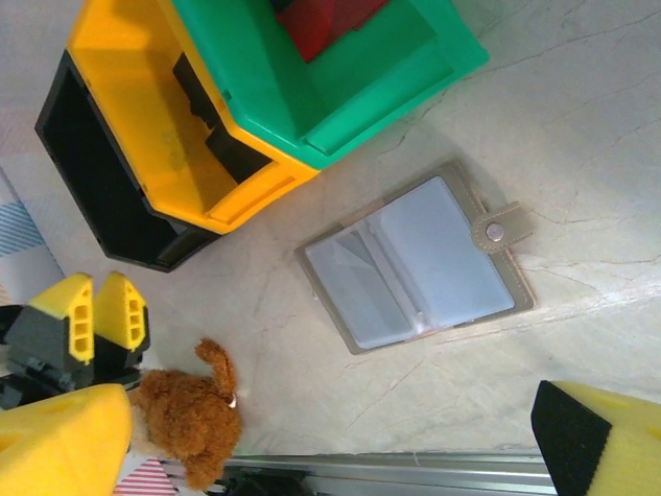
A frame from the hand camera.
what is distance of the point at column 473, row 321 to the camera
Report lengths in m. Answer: 0.28m, roughly.
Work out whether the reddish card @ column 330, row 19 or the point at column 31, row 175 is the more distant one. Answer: The point at column 31, row 175 is farther.
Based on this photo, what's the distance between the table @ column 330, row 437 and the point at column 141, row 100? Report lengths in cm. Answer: Somewhere around 36cm.
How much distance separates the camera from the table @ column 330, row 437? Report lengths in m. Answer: Estimated at 0.42m.
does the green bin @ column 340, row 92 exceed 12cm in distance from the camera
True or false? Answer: true
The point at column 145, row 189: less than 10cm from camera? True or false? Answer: false
